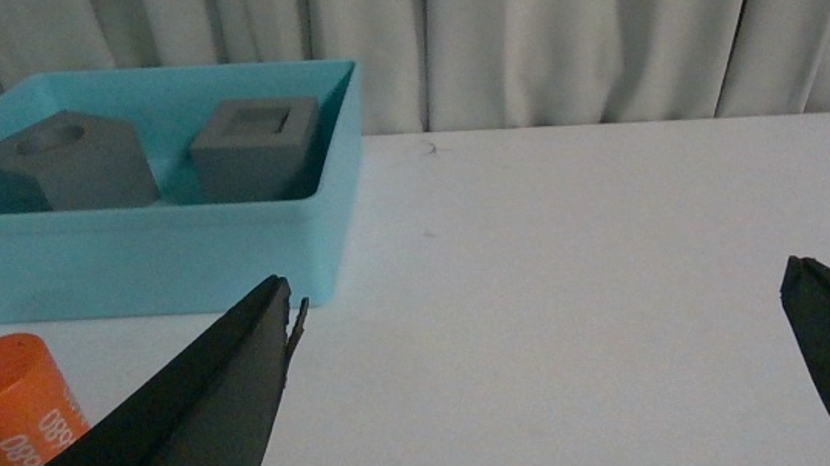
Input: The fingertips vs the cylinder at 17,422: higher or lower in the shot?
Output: higher
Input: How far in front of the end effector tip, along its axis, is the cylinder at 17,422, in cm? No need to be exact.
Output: 12 cm
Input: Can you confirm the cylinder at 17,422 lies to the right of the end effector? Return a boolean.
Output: false
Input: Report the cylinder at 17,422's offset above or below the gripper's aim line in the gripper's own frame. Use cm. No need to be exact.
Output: down 21 cm
